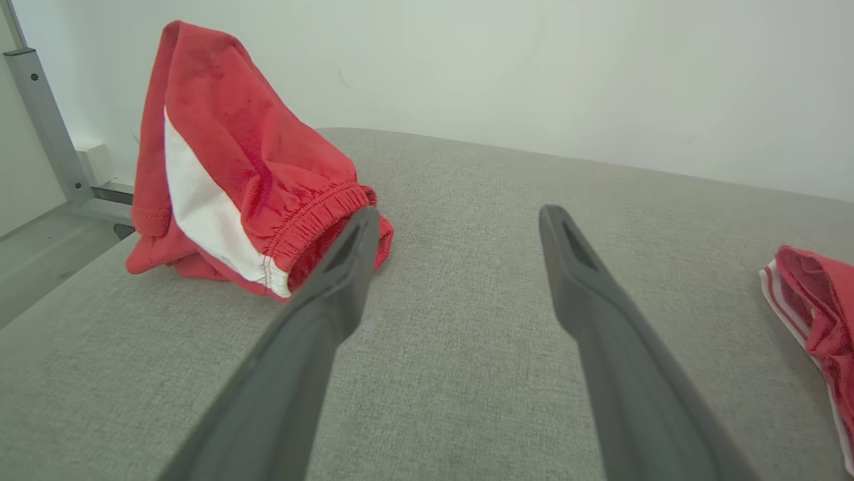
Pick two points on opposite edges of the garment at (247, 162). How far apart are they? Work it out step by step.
Physical span ≈ 14.1 cm
Opposite edges: (140, 144), (358, 182)
Apparent span = √((358 - 140)² + (182 - 144)²) = 221 px
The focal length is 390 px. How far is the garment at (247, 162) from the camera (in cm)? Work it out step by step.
Depth = focal length · physical span / apparent span = 390 · 14.1 / 221 = 24.9 cm
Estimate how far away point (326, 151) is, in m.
0.264
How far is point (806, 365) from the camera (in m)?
0.232
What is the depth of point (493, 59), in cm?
61.6
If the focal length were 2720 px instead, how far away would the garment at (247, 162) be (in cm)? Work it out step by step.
Depth = focal length · physical span / apparent span = 2720 · 14.1 / 221 = 173.5 cm
